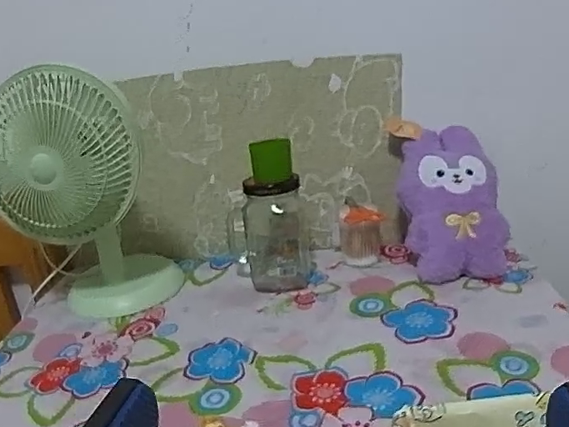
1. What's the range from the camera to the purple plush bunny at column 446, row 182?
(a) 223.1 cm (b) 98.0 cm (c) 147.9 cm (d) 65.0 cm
d
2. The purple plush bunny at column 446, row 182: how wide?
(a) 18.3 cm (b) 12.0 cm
b
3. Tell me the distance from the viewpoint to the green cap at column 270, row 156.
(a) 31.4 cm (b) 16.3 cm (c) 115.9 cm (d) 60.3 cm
d
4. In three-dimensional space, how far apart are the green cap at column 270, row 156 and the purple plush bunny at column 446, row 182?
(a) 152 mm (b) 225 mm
b
